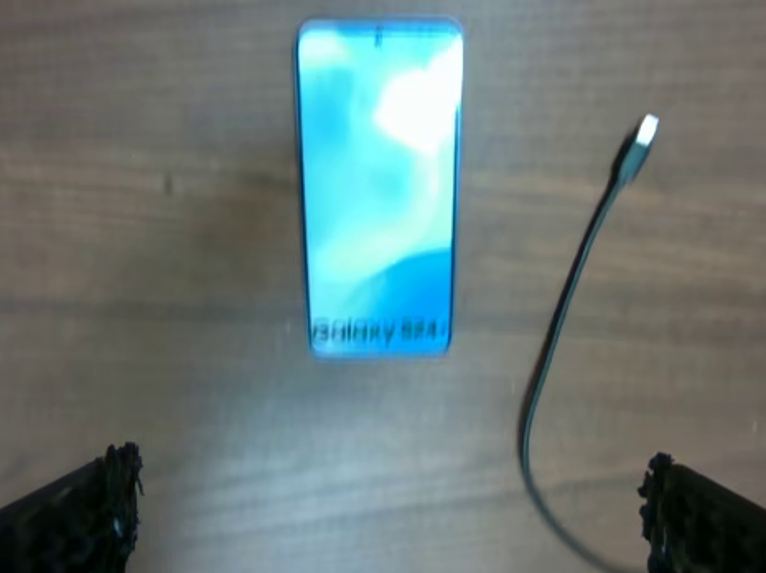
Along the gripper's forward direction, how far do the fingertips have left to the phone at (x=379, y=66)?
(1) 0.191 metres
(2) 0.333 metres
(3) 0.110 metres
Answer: (1) 0.191 metres
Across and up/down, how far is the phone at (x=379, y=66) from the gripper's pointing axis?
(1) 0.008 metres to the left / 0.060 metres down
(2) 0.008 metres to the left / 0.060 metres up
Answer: (2) 0.008 metres to the left / 0.060 metres up
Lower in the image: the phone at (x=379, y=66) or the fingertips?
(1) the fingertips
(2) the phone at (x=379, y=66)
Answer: (1) the fingertips
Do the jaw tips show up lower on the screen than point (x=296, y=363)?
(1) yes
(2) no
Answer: (1) yes
